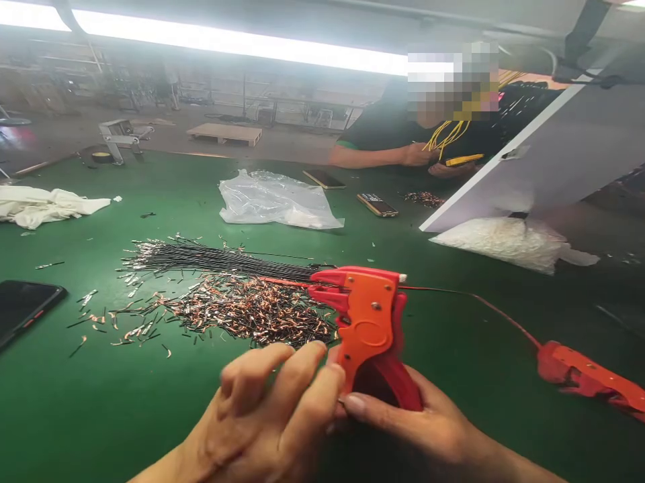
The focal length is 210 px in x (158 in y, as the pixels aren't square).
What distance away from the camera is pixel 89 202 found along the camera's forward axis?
0.32 metres

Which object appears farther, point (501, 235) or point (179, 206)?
point (501, 235)

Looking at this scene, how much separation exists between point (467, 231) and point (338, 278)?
1.400 feet

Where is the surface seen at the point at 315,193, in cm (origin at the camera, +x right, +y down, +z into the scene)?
(-2.1, -16.8, 57.3)

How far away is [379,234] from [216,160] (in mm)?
621

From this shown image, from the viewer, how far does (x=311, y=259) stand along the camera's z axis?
0.37 metres

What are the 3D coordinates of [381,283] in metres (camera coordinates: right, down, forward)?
(0.041, 0.041, 0.171)

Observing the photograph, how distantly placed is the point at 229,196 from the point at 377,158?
21.45 inches

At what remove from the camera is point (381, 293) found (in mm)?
171

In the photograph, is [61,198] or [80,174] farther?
[80,174]

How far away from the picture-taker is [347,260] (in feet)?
1.31

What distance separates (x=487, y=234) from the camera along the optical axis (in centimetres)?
48.0

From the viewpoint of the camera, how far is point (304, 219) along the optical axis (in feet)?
1.44

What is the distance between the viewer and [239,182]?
450 mm

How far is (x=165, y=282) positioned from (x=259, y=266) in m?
0.14

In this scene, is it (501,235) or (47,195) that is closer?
(47,195)

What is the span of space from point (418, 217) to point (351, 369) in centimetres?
53.4

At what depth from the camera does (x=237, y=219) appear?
0.40m

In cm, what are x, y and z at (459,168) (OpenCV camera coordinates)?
(40.3, -29.9, 76.7)

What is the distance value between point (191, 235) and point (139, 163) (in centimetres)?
48.2

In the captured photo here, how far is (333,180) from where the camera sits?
718mm
